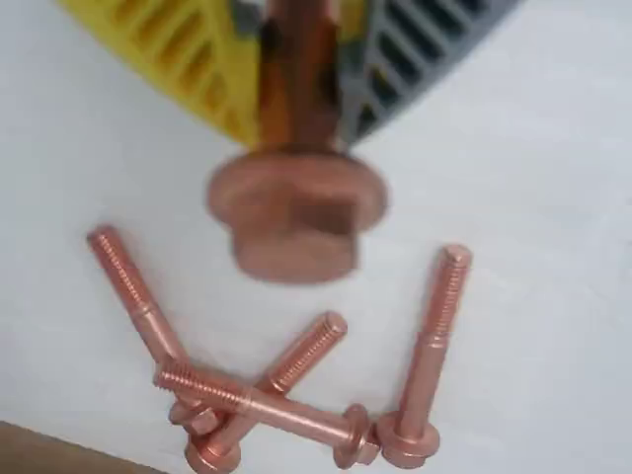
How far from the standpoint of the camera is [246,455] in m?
0.201

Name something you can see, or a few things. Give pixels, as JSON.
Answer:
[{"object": "bolt", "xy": [297, 212]}]
